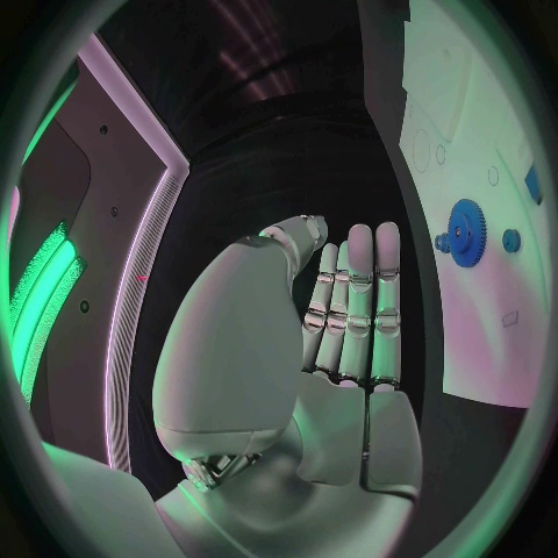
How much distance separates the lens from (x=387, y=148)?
1.054 feet

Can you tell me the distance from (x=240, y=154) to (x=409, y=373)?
1419 mm

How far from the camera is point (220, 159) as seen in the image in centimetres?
111.9

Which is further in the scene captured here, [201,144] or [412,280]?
[201,144]

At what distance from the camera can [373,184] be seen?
2.035 ft

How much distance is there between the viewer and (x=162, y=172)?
1174mm

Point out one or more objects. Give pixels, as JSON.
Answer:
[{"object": "gear", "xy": [464, 233]}]

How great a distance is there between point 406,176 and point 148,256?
1643 millimetres

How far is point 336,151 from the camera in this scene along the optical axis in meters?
0.735

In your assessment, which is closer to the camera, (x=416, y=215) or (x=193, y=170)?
(x=416, y=215)

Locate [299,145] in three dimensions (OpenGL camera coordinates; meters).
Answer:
(0.112, 0.659, -0.838)

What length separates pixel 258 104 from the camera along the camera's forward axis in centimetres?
92.9

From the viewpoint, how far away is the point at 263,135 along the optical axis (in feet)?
3.262

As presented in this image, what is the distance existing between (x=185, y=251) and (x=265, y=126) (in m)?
0.983

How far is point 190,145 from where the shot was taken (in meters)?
1.275

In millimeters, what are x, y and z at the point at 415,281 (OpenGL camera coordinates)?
(512, -8, -472)

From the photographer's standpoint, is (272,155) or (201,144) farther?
(201,144)

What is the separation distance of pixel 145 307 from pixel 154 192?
0.856 m
